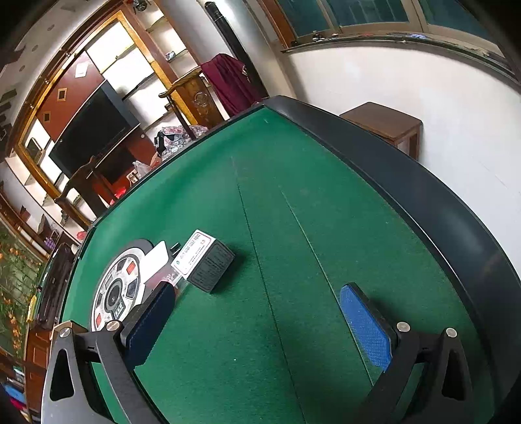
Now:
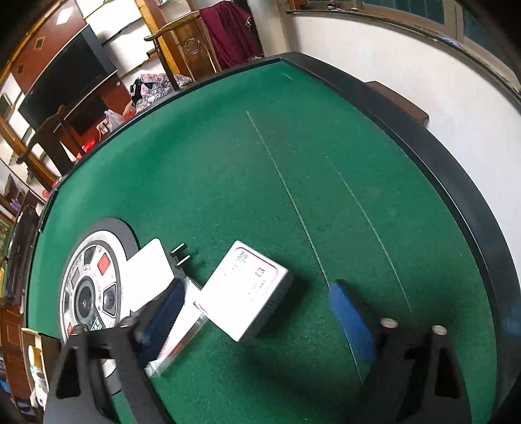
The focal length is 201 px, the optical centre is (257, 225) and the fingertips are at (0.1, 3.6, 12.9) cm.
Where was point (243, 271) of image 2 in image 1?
[195, 243]
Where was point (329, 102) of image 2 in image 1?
[292, 137]
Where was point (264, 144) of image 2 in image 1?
[237, 177]
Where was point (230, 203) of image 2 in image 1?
[210, 217]
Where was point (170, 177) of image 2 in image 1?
[178, 209]
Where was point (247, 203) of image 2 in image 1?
[219, 216]
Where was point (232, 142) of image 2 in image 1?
[220, 178]
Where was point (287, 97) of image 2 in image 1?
[262, 138]
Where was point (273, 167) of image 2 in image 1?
[240, 191]
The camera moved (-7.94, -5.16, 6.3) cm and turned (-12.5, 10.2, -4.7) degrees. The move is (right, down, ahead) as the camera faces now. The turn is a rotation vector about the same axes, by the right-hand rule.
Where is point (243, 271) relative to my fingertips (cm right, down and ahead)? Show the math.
Match in image 1: (195, 243)
Lens distortion: small
With the camera's turn undone = (195, 243) rotated by (12.5, -10.2, 4.7) degrees = (153, 191)
Parallax in x = 153 − 243 = -90 px
Pixels from centre = 153 − 257 = -104 px
Depth = (focal length × move right − pixels from centre × move ahead) / parallax = (201 × (-7.94) − (-104) × 6.3) / (-90) = (-1595.94 − (-655.2)) / (-90) = -940.74 / (-90) = 10.5 cm
Right of the camera = (x − centre x) × depth / focal length = (243 − 257) × 10.5 / 201 = -0.7 cm
Down from the camera = (y − centre y) × depth / focal length = (271 − 225) × 10.5 / 201 = 2.4 cm
From the fingertips = (right, down, depth) − fingertips = (-0.7, 2.4, 10.5) − (0.1, 3.6, 12.9) = (-0.8, -1.2, -2.4) cm
Between the fingers? maybe
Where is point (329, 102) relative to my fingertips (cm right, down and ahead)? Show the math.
Match in image 1: (292, 137)
Lens distortion: too large to triangulate
Depth by eye ≈ 21.6 cm
Right of the camera ≈ 9.5 cm
Down from the camera ≈ -16.2 cm
From the fingertips = (right, down, depth) − fingertips = (9.5, -16.2, 21.6) − (0.1, 3.6, 12.9) = (9.4, -19.8, 8.7) cm
Between the fingers? no
